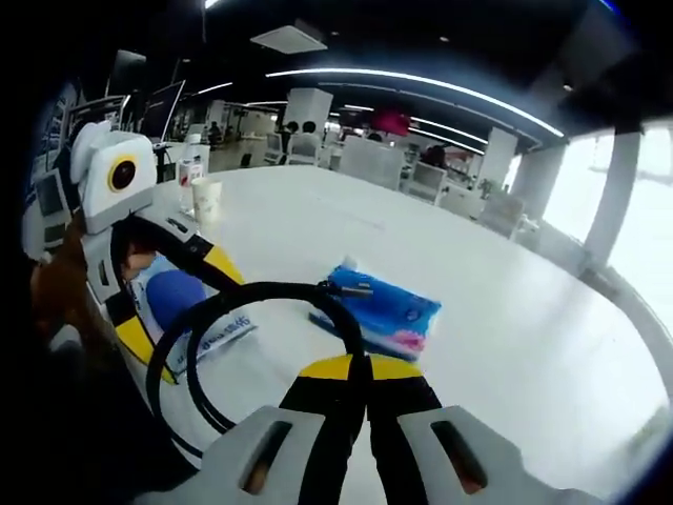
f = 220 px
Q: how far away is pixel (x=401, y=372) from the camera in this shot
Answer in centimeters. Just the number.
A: 8.6
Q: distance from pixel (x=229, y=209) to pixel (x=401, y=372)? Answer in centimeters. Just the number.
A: 52.1
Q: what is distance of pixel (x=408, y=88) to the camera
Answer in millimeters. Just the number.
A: 3671
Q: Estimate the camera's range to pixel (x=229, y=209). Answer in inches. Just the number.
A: 18.1
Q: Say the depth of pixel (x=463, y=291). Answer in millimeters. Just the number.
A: 385
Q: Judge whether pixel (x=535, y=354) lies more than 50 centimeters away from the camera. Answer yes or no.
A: No.
